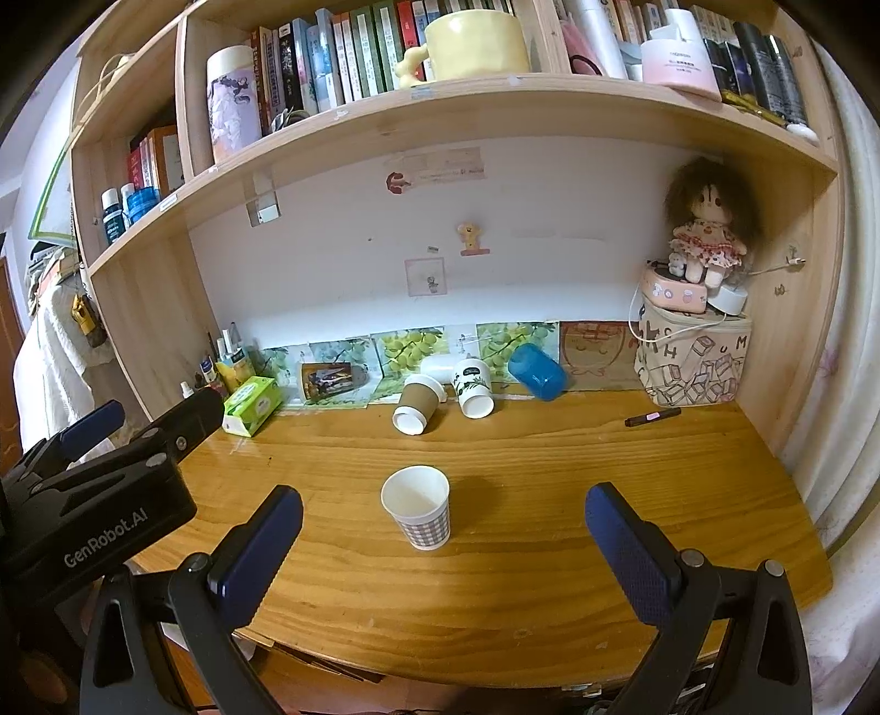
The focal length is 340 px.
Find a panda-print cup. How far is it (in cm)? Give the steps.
Position in the image: (472, 380)
Endpoints: (468, 358), (476, 418)
Size in pixels = √((476 - 468)² + (418 - 358)²) = 61 px
Physical size ≈ 10.3 cm
Depth = focal length · physical size / size in pixels = 340 · 10.3 / 61 = 57.4 cm
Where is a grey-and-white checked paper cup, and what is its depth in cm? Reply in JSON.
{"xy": [413, 493], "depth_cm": 36.1}
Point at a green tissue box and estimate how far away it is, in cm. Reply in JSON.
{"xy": [252, 403], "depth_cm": 59.5}
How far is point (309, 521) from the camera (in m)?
0.416
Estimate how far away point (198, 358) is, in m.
0.636
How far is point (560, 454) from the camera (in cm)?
45.9
